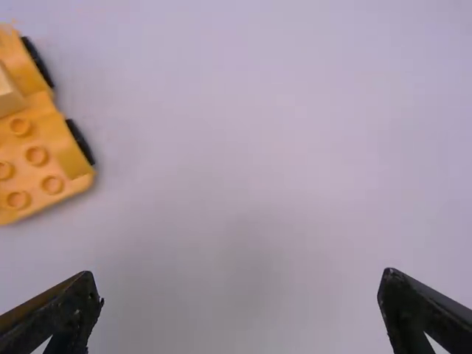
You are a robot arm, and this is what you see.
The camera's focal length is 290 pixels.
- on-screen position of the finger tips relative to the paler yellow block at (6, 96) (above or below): below
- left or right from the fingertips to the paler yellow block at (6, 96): left
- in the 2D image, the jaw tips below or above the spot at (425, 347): above
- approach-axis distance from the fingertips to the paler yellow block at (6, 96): 5.8 cm
